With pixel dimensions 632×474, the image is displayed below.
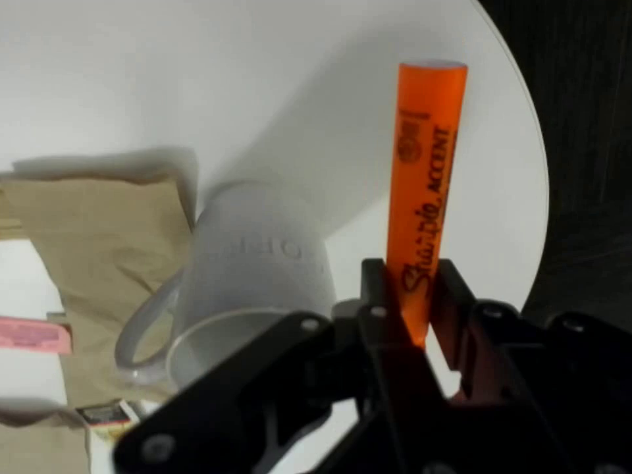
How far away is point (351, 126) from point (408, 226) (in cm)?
16.5

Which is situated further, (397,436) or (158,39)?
(158,39)

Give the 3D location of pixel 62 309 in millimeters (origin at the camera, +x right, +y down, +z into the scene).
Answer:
(-191, 55, 366)

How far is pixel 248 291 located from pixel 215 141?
0.359ft

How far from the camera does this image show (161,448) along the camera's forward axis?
8.2 centimetres

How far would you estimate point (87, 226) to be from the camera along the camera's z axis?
31.0 cm

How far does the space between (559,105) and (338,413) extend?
991mm

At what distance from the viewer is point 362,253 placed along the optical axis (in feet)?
1.18

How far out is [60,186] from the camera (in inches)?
11.44

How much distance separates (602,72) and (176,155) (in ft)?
3.81

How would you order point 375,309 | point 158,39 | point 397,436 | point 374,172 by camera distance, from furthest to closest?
point 374,172 > point 158,39 > point 375,309 > point 397,436

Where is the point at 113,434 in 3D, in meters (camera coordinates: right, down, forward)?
(-0.201, 0.196, 0.480)

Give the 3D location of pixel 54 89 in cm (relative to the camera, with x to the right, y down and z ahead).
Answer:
(-14.2, -8.0, 26.5)

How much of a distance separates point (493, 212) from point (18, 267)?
1.117 feet

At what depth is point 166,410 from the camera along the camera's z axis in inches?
3.62

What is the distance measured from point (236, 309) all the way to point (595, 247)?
151.1 cm

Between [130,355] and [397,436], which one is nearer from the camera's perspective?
[397,436]

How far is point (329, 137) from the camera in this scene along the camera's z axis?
0.30 m

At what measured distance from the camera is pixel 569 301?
1.58m

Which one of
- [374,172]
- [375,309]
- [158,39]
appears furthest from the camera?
[374,172]

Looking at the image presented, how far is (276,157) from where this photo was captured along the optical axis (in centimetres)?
30.6

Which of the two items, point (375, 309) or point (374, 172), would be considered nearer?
point (375, 309)

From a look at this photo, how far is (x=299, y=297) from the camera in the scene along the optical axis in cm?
23.6
